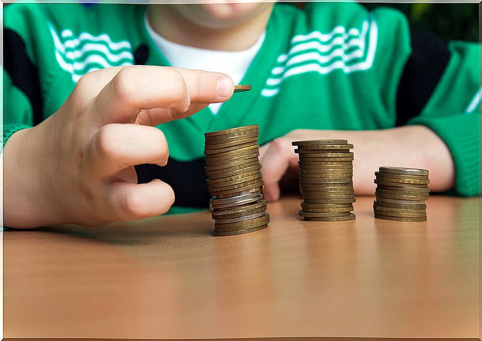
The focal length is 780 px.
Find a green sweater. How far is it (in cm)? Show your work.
Pixel: (281, 79)
Endpoints: (7, 65), (476, 93)
Apparent size = sqrt((476 - 7)**2 + (93 - 65)**2) = 470 px
Actual size ~ 30.7 cm
Distance from the camera = focal length * actual size / apparent size = 780 * 30.7 / 470 = 50.9 cm
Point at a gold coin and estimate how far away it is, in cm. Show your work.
Pixel: (325, 147)
Endpoints: (295, 149), (353, 147)
Apparent size = sqrt((353 - 295)**2 + (149 - 147)**2) = 58 px
Actual size ~ 2.5 cm
Distance from the camera = focal length * actual size / apparent size = 780 * 2.5 / 58 = 33.6 cm
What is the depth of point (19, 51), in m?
0.485
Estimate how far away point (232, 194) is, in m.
0.324
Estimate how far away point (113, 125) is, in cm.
29.3
